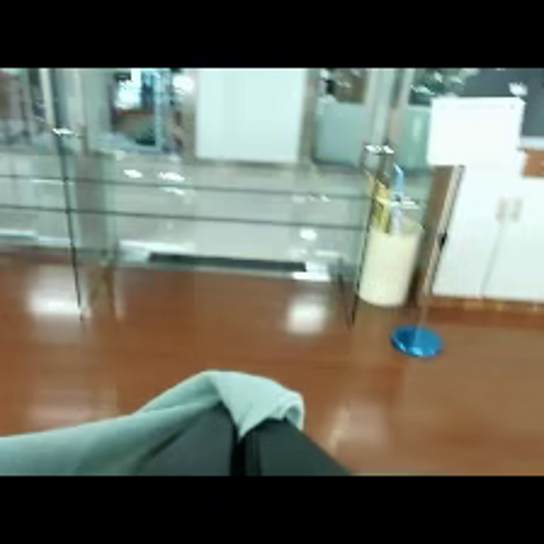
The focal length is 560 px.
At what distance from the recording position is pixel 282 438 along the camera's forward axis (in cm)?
15.3

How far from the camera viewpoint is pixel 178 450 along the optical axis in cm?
14.4

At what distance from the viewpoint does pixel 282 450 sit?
0.474ft
